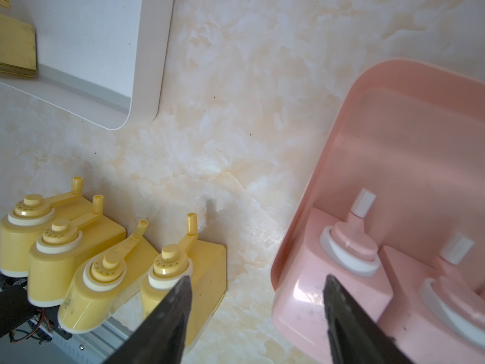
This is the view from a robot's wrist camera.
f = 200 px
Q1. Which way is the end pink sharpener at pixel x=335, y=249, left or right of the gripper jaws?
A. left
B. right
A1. B.

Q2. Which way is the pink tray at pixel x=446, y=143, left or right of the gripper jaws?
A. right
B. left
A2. A.

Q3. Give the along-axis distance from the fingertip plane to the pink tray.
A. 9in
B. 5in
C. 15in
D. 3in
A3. D.

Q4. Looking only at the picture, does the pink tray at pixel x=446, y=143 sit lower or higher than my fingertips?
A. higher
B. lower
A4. A.

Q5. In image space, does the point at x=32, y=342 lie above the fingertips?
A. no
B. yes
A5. A.

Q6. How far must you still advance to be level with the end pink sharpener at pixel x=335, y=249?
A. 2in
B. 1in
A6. B.

